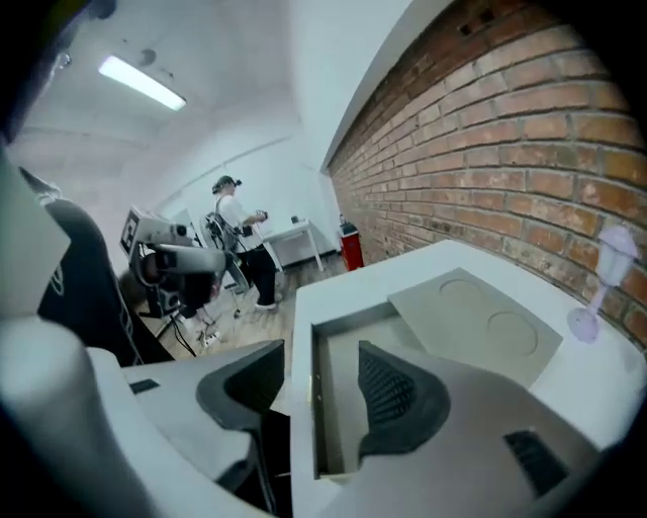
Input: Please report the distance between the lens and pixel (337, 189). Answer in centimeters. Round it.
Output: 204
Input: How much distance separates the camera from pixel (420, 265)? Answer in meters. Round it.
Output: 0.40
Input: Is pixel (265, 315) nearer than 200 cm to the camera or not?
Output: Yes
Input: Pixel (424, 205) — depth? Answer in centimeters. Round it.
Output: 57
